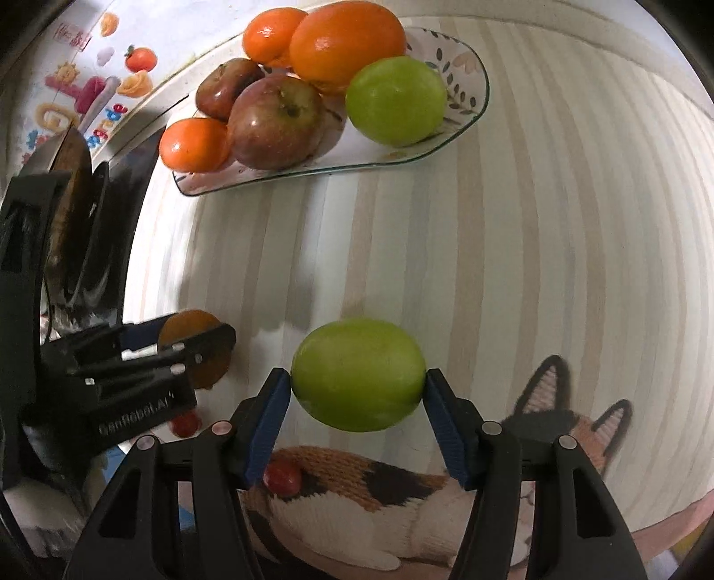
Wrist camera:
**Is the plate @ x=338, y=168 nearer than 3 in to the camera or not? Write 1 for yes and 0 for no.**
0

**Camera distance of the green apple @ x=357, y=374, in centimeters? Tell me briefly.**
From where the picture was taken, the green apple @ x=357, y=374 is about 10.0 cm away.

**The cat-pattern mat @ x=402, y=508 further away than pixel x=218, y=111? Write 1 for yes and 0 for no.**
0

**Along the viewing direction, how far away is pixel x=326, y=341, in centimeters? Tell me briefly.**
The camera sees pixel x=326, y=341 at a depth of 10.7 cm.

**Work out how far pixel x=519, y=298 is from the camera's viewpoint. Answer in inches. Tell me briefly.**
The distance between the lens and pixel x=519, y=298 is 5.2 in.

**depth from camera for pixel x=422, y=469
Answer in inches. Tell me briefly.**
Pixel x=422, y=469 is at a depth of 5.6 in.

